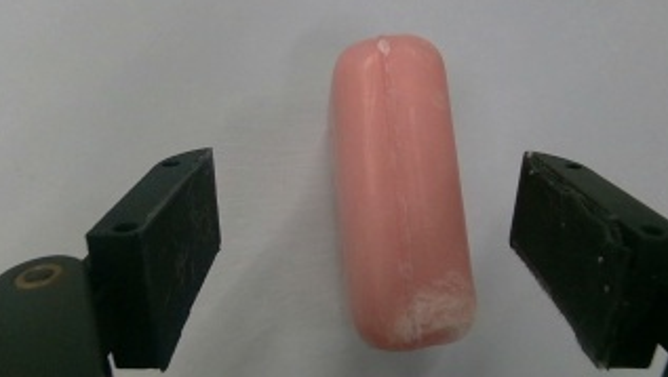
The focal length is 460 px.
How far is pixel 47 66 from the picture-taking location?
16.8cm

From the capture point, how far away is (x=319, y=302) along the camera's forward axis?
0.510 feet

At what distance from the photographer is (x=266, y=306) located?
0.155 m

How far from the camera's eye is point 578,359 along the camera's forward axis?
0.510ft

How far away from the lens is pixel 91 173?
6.34 inches

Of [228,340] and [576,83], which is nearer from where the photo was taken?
[228,340]

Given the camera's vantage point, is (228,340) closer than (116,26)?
Yes

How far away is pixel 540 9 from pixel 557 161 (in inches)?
4.17

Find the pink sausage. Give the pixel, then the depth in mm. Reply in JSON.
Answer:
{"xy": [401, 192], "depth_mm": 109}

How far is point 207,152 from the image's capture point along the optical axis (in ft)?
0.345

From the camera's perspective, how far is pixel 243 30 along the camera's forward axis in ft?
0.568

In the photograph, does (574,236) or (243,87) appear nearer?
(574,236)

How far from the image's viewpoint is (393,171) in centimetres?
11.0

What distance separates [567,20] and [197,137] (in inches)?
5.88

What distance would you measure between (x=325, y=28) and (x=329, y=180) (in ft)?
0.192

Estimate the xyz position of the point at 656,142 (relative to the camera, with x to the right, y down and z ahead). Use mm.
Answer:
(122, -18, 171)

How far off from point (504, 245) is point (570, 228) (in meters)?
0.077

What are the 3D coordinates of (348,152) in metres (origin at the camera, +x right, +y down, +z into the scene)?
(0.004, -0.009, 0.116)
